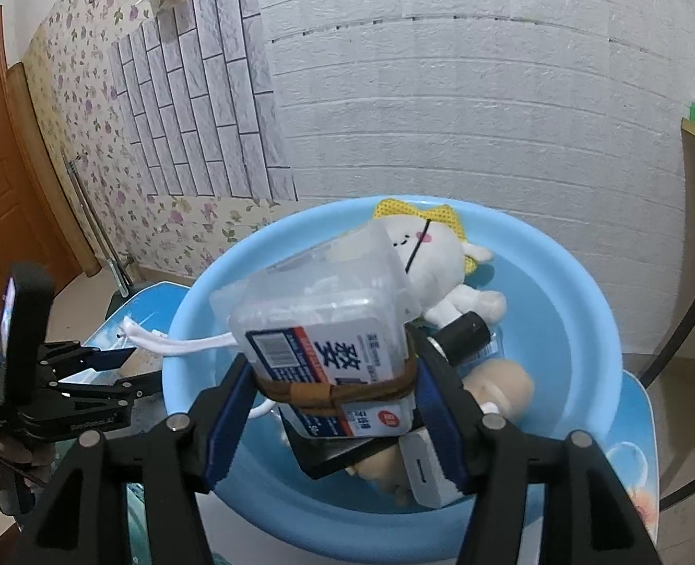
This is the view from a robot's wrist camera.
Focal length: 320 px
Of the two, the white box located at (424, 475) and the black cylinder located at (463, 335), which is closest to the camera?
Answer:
The white box is nearer.
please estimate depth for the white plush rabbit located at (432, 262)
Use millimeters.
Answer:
200 millimeters, roughly.
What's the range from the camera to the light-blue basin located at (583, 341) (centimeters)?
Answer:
About 13.9 centimeters from the camera.
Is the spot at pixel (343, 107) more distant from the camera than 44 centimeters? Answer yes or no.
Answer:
yes
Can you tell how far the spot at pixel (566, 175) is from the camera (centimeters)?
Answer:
Roughly 49.9 centimeters from the viewpoint.
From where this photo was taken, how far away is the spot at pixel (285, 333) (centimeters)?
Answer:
Roughly 9.6 centimeters from the viewpoint.
